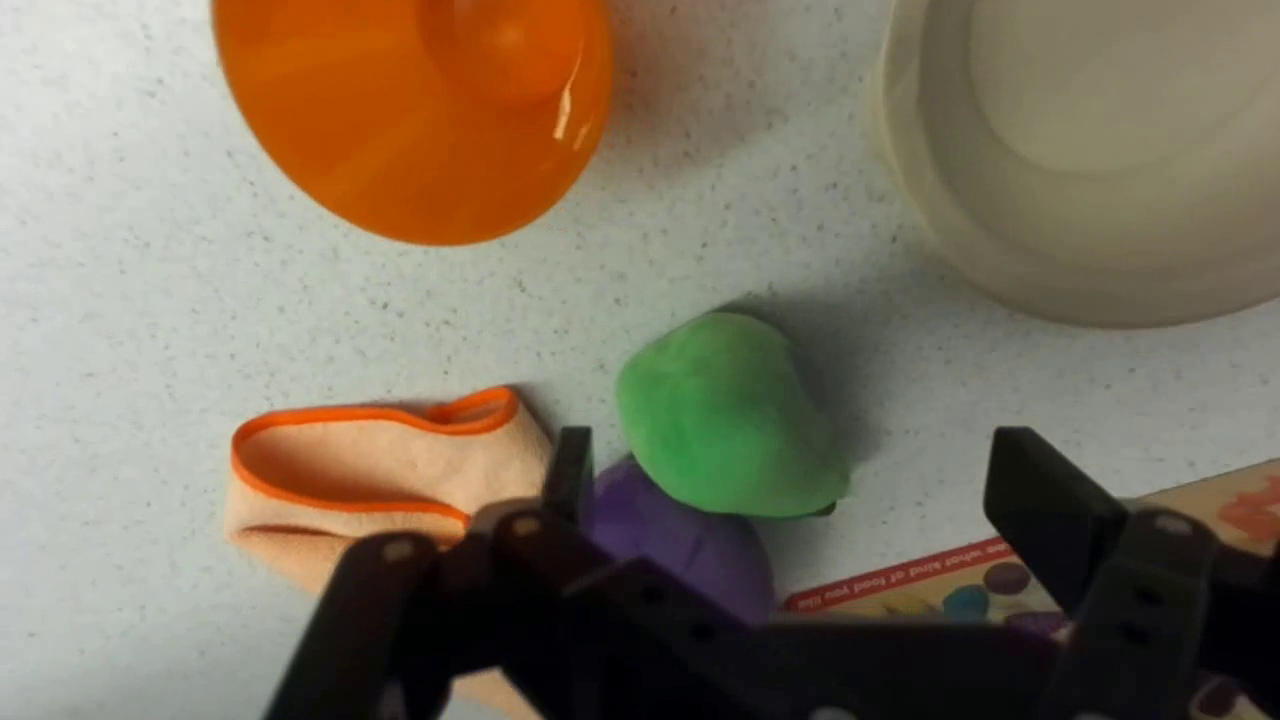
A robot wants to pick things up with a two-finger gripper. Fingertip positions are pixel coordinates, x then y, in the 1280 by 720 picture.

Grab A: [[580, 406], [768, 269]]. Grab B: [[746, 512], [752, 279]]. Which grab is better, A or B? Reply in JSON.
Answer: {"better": "B", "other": "slips"}

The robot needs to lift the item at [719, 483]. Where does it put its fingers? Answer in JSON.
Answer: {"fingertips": [[610, 444], [851, 406]]}

